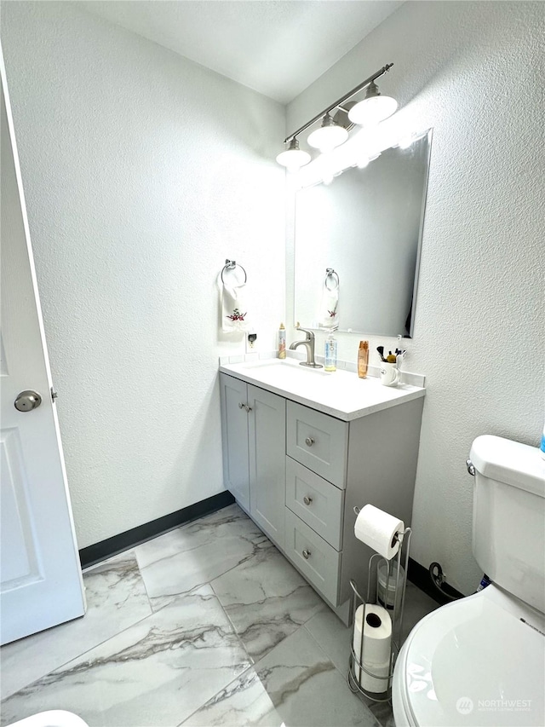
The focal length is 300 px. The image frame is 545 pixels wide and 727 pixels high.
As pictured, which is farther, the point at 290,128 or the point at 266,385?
the point at 290,128

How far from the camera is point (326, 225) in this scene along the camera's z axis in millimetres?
1636

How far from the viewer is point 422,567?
133cm

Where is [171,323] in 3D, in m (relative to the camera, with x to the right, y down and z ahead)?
(-0.51, -0.20, 1.53)

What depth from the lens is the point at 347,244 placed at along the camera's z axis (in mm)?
1540

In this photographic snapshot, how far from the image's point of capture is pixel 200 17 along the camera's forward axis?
1210mm

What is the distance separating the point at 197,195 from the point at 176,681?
1979 mm

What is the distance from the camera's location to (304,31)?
1.28 meters

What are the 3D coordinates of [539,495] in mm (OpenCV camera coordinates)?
(703, 348, 793)

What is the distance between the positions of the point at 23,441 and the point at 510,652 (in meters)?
1.50

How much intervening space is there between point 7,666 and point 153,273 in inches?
62.4

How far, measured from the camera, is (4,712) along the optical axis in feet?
3.07

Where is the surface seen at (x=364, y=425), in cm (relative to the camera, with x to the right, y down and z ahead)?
(32, 22, 104)

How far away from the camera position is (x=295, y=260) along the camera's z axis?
185cm

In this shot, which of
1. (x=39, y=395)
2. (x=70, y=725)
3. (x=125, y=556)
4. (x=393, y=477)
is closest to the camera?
(x=70, y=725)

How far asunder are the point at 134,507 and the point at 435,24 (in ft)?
7.86

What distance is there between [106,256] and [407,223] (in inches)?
51.2

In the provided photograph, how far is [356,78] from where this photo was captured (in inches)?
53.6

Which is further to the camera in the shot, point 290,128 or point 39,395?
point 290,128

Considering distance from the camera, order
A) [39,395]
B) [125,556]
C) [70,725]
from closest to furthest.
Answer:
[70,725]
[39,395]
[125,556]

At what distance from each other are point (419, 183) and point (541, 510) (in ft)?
3.89

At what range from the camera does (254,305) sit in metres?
1.80
